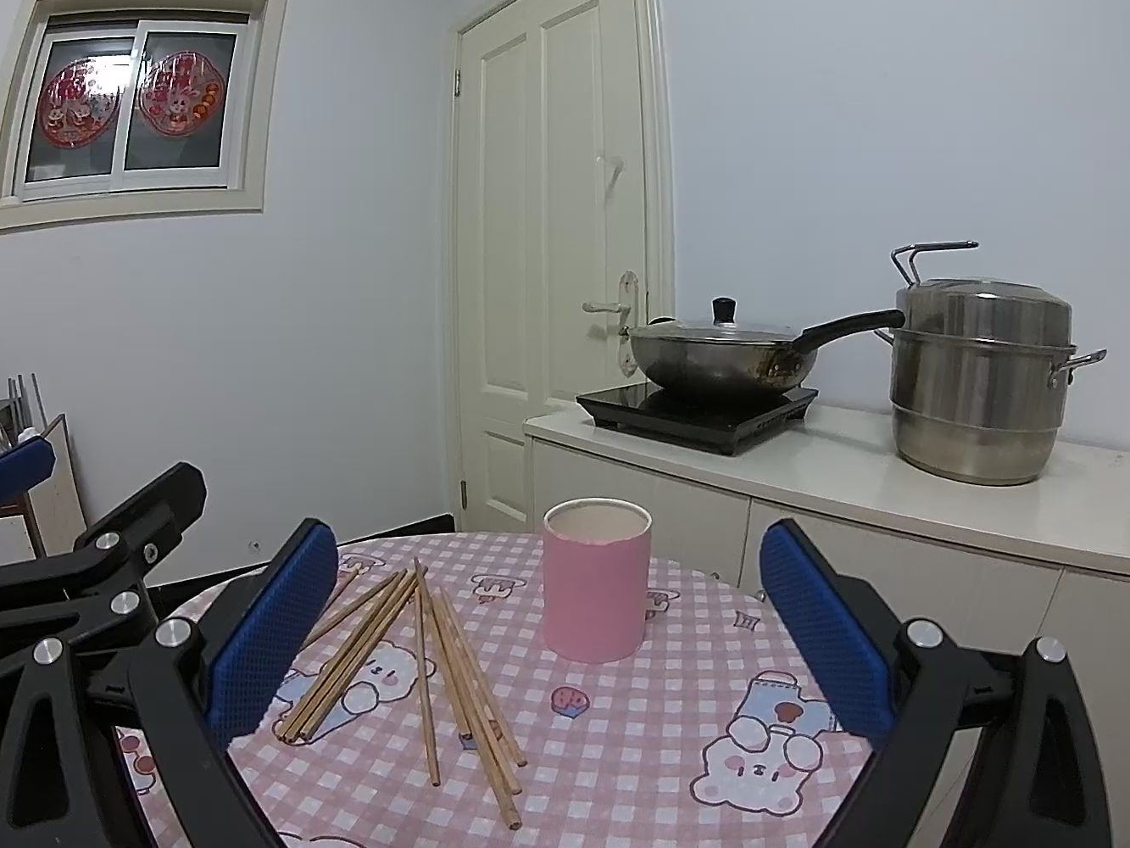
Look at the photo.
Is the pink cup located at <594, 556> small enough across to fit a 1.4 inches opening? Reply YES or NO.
NO
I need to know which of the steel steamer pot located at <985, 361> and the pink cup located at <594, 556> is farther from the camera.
The steel steamer pot
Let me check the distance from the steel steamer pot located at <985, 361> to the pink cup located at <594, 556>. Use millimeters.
About 493 millimeters
